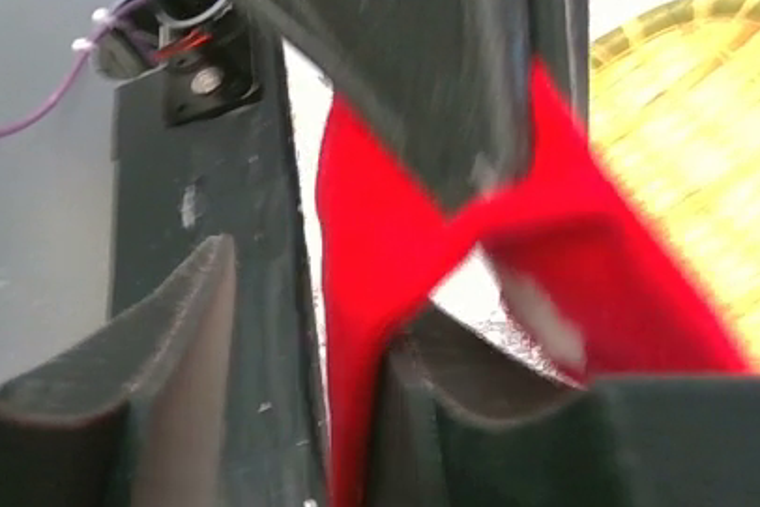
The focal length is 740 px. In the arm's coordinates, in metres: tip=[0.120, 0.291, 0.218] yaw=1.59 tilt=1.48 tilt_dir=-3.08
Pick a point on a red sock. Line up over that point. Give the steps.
Red sock: at (592, 287)
Spot straight below the gripper: (494, 459)
Offset right in the picture ≈ 0.055 m
Offset up in the picture ≈ -0.033 m (as if seen from straight overhead; perspective puts the point's pixel above the landing spot)
Picture right, in the arm's axes = (cos(yaw), sin(yaw)) = (cos(1.59), sin(1.59)) = (-0.019, 1.000)
Picture up, in the arm's axes = (-sin(yaw), cos(yaw)) = (-1.000, -0.019)
Move = offset right * picture right + offset up * picture up = 0.055 * (-0.019, 1.000) + (-0.033) * (-1.000, -0.019) = (0.032, 0.056) m
New position = tip + move = (0.120, 0.291) + (0.032, 0.056) = (0.152, 0.347) m
Length of the move = sqrt(0.032^2 + 0.056^2) = 0.064 m
Lined up before the move (within 0.02 m)? 0.064 >= 0.02, so no
